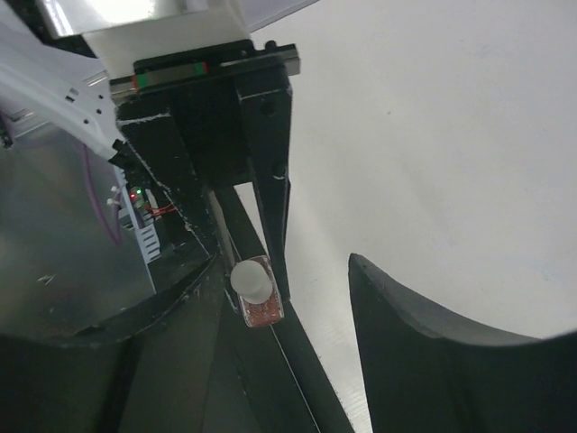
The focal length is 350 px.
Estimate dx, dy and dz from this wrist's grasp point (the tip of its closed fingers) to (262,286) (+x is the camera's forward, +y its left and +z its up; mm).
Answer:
(24, 12, -15)

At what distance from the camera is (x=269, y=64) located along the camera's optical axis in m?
0.14

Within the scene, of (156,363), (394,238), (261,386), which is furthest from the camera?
(394,238)

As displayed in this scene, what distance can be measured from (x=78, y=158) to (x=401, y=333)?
67.0 cm

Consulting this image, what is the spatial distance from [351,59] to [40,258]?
602 mm

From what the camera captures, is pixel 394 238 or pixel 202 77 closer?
pixel 202 77

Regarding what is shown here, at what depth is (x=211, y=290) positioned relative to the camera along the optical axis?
12.3 centimetres

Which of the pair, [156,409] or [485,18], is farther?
[485,18]

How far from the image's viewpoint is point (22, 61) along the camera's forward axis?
0.35 metres

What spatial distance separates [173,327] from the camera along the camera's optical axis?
0.08 meters

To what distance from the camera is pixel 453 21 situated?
60.6 cm

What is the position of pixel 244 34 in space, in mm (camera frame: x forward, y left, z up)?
(142, 18, 76)

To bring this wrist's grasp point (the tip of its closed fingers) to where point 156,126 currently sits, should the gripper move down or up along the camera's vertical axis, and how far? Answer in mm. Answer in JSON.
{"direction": "up", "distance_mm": 55}

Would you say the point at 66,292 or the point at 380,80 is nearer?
the point at 66,292

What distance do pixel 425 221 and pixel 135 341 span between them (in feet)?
1.55

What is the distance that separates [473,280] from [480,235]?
0.06 m

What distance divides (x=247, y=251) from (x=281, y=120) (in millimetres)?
367

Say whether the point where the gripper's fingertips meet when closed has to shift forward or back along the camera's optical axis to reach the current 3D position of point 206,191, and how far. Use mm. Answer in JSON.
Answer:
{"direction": "forward", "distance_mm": 23}

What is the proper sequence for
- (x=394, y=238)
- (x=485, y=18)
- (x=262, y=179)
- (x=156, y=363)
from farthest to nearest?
1. (x=485, y=18)
2. (x=394, y=238)
3. (x=262, y=179)
4. (x=156, y=363)

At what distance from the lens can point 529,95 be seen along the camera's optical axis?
533 mm

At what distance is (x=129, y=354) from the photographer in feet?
0.20

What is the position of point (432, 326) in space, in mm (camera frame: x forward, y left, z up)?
(76, -31, -23)

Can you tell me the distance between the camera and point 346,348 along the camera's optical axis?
0.44m

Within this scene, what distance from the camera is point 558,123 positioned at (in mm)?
509

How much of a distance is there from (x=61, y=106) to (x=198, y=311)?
1.238 feet

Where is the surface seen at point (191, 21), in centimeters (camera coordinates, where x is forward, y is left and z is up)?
(12.8, 3.6, 7.3)

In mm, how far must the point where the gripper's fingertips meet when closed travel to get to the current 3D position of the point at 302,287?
333
